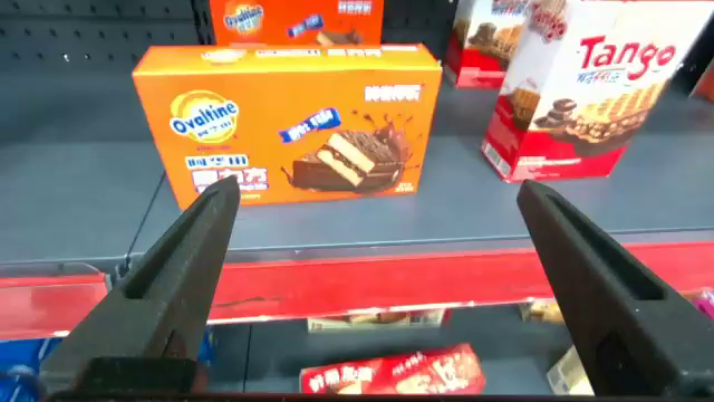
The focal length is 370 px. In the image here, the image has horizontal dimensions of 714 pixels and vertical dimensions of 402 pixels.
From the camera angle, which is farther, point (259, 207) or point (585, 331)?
point (259, 207)

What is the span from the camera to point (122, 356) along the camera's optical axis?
62 millimetres

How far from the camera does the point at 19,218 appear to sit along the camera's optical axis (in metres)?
0.255

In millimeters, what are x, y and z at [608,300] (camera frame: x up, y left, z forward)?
(-22, -55, 78)

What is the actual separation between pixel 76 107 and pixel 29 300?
228 millimetres

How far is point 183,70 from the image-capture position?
0.215m

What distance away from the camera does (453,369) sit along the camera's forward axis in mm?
502

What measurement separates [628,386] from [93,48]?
55.4 centimetres

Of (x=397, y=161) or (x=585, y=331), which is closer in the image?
(x=585, y=331)

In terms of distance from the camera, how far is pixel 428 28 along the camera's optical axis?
49.2 cm

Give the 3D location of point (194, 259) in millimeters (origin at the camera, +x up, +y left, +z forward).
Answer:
(-14, 39, 87)

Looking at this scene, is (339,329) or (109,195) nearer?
(109,195)

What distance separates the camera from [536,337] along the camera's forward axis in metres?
0.658

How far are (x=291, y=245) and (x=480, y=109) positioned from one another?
0.288 m

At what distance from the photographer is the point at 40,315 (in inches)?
9.30

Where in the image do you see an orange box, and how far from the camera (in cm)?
(292, 121), 24.2 cm

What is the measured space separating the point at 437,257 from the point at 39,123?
1.279 feet

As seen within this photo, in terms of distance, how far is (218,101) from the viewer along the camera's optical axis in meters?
0.227
